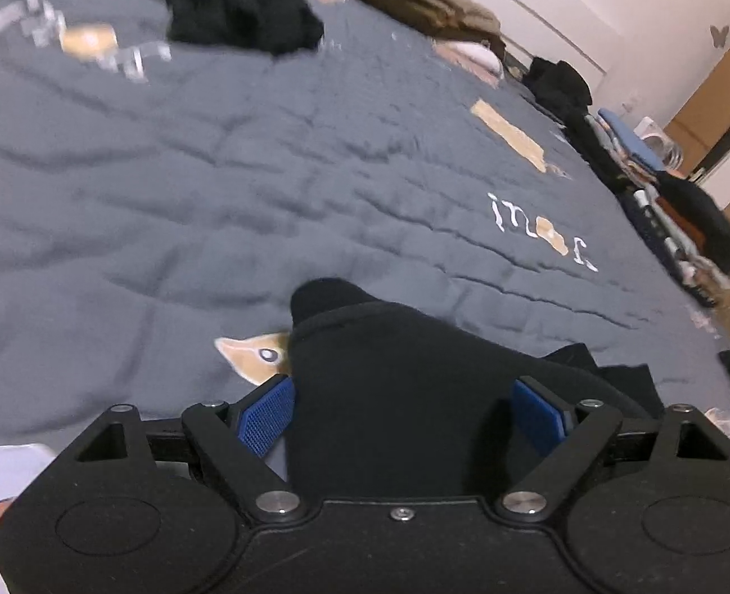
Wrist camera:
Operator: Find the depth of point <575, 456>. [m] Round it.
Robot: 0.07 metres.
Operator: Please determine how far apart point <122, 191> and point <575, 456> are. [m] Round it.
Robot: 0.23 metres.
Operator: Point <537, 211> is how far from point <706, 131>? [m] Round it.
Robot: 1.73 metres.
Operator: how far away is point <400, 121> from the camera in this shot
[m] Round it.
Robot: 0.47 metres.
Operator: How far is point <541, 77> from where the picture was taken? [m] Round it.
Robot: 1.36 metres.
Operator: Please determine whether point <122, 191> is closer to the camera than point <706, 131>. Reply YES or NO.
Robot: YES.
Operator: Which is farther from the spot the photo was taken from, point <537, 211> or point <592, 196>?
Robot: Point <592, 196>.
